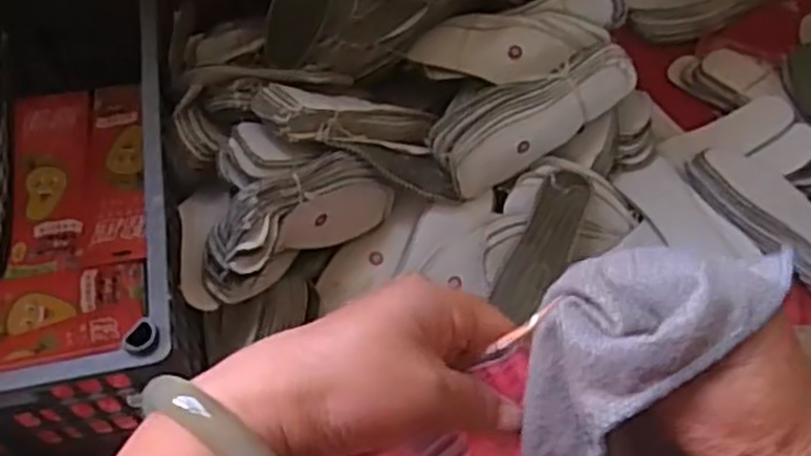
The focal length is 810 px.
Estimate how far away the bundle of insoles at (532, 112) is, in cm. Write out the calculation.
Edge pixels: (440, 164), (623, 49)
Actual span: about 23.8 cm
Span in the image = sqrt((623 - 440)^2 + (164 - 49)^2) = 216 px
Depth = focal length * actual span / span in the image = 810 * 23.8 / 216 = 89.2 cm
